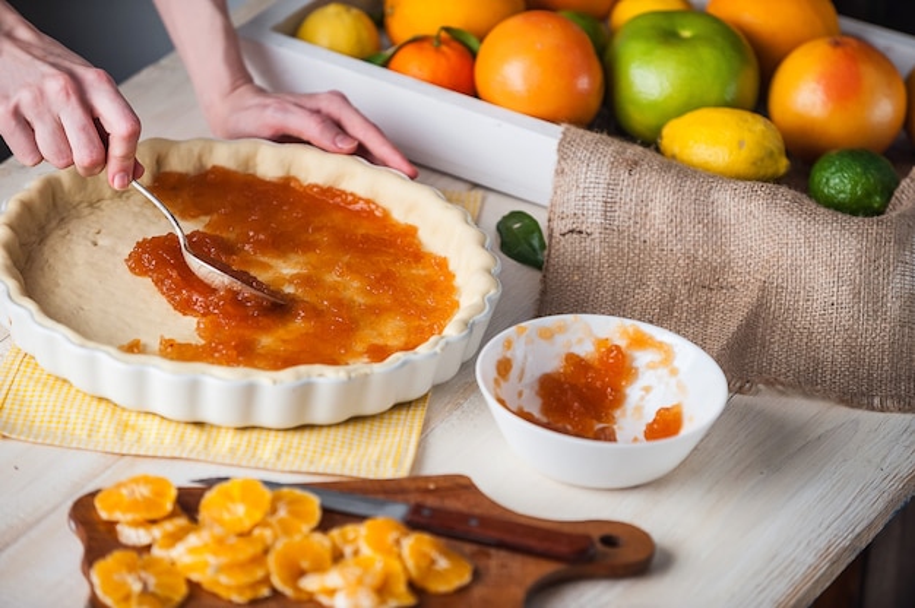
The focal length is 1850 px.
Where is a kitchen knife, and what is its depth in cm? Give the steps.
Position in the image: (453, 523)
Endpoints: (193, 480), (594, 553)
Span in pixels = sqrt((594 - 193)^2 + (553 - 480)^2) = 408 px
Real span ≈ 19.5 cm
Depth = focal length * real span / span in pixels = 1850 * 19.5 / 408 = 88.4 cm
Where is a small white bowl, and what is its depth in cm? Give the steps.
Position in the image: (632, 417)
Endpoints: (477, 379), (716, 417)
Span in pixels = sqrt((716 - 477)^2 + (417 - 379)^2) = 242 px
Real span ≈ 12.8 cm
Depth = focal length * real span / span in pixels = 1850 * 12.8 / 242 = 97.9 cm
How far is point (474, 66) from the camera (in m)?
1.200
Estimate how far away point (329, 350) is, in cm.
99.5
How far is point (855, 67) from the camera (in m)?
1.146
